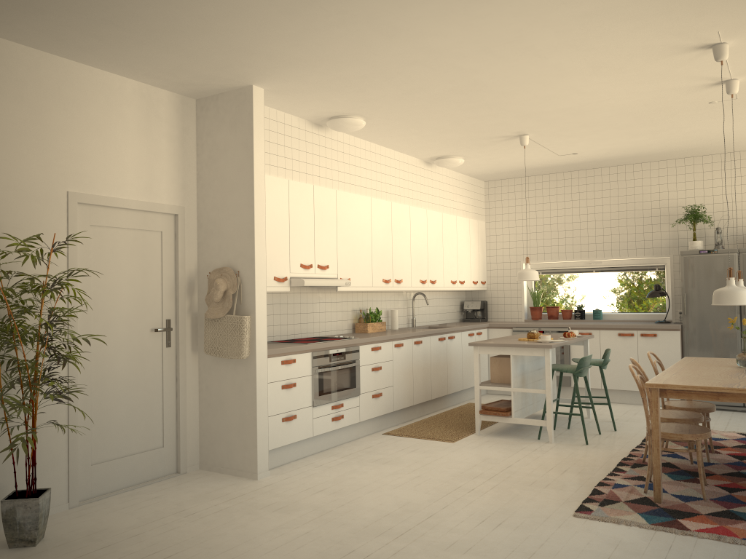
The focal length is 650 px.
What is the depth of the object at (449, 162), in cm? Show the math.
Edge pixels: (433, 162), (464, 162)
Physical size ≈ 35.9 cm
Size in the image = 464 − 433 = 31 px
Distance = focal length × physical size / size in the image = 650 × 35.9 / 31 = 752.7 cm
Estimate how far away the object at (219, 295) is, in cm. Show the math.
Edge pixels: (224, 267), (218, 318)
Physical size ≈ 38.8 cm
Size in the image = √((224 − 218)² + (318 − 267)²) = 51 px
Distance = focal length × physical size / size in the image = 650 × 38.8 / 51 = 494.5 cm
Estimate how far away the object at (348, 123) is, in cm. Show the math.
Edge pixels: (326, 123), (365, 125)
Physical size ≈ 35.2 cm
Size in the image = √((365 − 326)² + (125 − 123)²) = 39 px
Distance = focal length × physical size / size in the image = 650 × 35.2 / 39 = 586.7 cm
